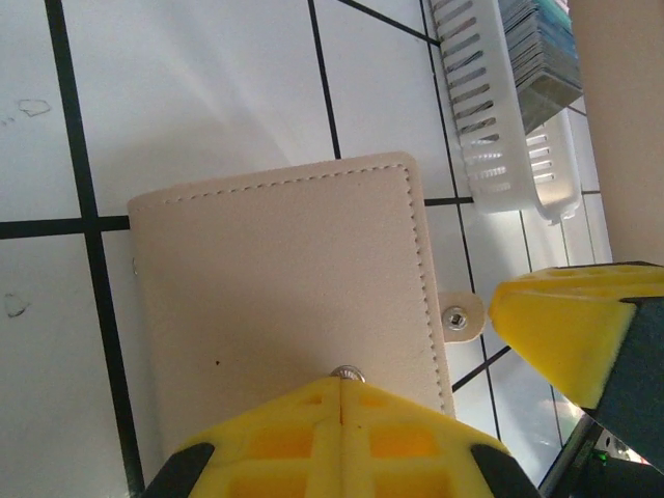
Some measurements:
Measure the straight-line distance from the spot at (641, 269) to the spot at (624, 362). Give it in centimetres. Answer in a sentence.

The actual distance between the spot at (641, 269) and the spot at (624, 362) is close to 5.7 cm.

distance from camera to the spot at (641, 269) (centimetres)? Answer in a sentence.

The estimated depth of the spot at (641, 269) from the camera is 15.2 cm.

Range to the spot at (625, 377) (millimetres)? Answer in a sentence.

Measured from the camera, the spot at (625, 377) is 114 mm away.

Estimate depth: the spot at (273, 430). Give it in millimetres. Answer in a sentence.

In this image, the depth of the spot at (273, 430) is roughly 71 mm.

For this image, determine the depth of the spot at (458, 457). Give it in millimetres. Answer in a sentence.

From the lens, the spot at (458, 457) is about 61 mm away.

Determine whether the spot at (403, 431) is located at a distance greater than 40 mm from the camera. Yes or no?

yes

